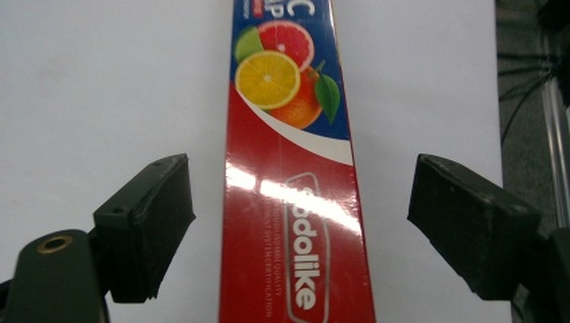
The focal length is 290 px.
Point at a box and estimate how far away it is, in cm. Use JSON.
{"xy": [296, 276], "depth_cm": 10.1}
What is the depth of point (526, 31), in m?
1.09
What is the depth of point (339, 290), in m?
0.10
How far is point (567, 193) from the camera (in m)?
0.84
